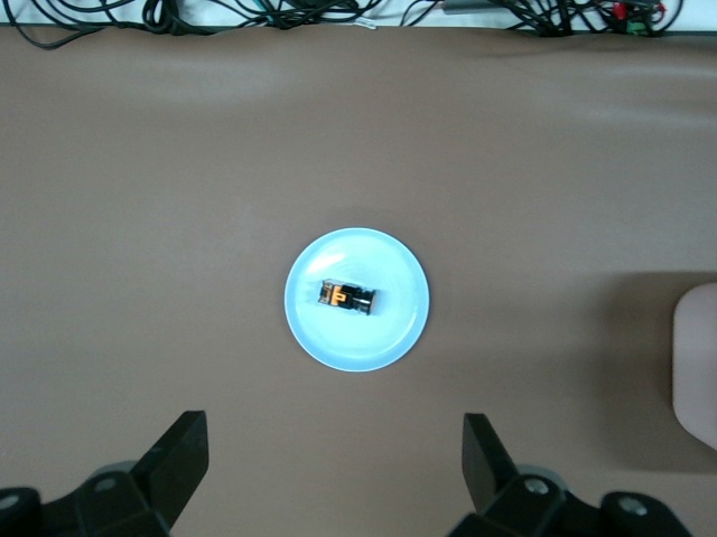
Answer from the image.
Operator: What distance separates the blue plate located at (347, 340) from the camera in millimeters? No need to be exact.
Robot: 574 mm.
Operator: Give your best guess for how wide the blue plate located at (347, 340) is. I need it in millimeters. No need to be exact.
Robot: 186 mm.
